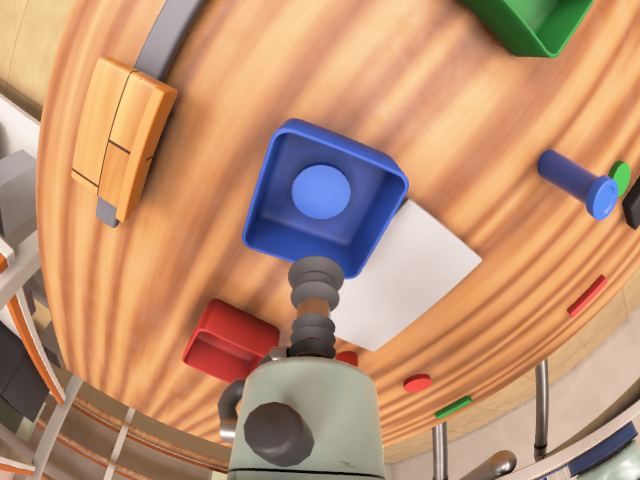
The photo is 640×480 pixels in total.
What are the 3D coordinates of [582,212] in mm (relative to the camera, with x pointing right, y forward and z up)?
(299, 220, 31)

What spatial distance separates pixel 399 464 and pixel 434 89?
4.769m

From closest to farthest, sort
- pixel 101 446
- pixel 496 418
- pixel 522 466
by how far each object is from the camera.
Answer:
pixel 101 446 → pixel 522 466 → pixel 496 418

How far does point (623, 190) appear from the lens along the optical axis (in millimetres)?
191

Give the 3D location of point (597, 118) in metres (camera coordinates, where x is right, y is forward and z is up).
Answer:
(0.279, 0.164, 0.122)

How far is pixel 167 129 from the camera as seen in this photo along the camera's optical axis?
193mm

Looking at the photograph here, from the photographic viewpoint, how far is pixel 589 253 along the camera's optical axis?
250 millimetres

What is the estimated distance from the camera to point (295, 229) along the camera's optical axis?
9.21 inches

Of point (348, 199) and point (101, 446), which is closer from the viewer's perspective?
point (348, 199)

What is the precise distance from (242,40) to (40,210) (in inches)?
12.90

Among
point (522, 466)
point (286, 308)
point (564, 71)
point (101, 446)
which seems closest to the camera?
point (564, 71)

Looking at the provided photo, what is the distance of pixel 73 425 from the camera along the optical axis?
1.524m

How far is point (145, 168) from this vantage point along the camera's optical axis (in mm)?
180

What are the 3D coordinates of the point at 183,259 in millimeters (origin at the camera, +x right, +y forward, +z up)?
(-139, 262, -20)

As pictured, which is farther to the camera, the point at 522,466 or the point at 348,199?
the point at 522,466

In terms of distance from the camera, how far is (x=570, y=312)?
29.5 cm

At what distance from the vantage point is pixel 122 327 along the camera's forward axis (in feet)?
1.104

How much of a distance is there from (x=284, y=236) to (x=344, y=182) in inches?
2.48

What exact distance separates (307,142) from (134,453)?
3217 mm

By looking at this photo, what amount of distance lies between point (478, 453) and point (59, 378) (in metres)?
4.810

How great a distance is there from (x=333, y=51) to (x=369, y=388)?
0.643 feet

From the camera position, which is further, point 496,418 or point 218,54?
point 496,418

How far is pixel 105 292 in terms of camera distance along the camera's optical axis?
0.978 ft
